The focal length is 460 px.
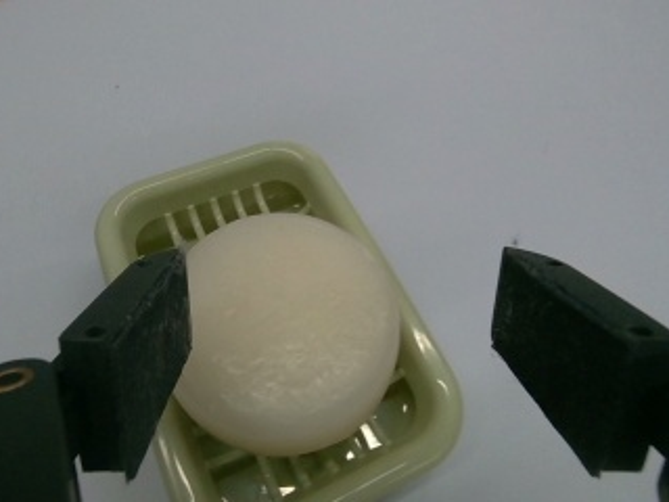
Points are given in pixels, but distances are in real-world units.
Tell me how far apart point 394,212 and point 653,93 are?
0.557 feet

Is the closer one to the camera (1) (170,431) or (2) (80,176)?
(1) (170,431)

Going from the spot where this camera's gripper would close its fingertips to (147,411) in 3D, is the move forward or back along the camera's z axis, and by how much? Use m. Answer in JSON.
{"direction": "back", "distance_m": 0.042}

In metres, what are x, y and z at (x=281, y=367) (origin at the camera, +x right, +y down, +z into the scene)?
(-0.013, 0.029, 0.111)

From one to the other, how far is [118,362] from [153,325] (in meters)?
0.012

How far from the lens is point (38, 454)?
49 mm

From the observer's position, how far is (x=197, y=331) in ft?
0.366

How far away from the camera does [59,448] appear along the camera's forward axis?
5.0 centimetres

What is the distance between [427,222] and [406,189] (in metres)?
0.019

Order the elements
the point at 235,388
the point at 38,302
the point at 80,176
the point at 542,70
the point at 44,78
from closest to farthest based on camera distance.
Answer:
the point at 235,388 → the point at 38,302 → the point at 80,176 → the point at 44,78 → the point at 542,70

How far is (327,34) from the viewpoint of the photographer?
9.92 inches

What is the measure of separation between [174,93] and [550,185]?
0.184 meters

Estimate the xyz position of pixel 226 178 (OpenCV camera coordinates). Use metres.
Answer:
(-0.040, -0.026, 0.164)

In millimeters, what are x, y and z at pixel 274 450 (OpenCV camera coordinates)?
(-15, 50, 112)

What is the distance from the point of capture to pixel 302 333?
0.115 meters

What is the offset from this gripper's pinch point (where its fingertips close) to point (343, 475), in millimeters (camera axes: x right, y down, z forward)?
(3, 52, 6)

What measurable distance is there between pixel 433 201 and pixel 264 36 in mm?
133

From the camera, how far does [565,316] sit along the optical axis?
0.081m

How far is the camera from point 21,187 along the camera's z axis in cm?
18.2

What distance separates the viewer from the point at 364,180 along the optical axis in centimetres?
20.6

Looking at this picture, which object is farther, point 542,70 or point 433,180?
point 542,70

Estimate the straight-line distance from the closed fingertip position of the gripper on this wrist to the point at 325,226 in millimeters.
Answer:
24

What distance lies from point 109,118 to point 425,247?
0.157 meters

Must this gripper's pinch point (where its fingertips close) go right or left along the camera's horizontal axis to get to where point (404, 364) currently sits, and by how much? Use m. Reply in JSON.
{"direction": "right", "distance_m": 0.022}

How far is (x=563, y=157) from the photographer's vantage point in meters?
0.226

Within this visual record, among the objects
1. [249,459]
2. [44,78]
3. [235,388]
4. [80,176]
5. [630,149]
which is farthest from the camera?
[630,149]

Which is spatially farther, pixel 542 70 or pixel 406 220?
pixel 542 70
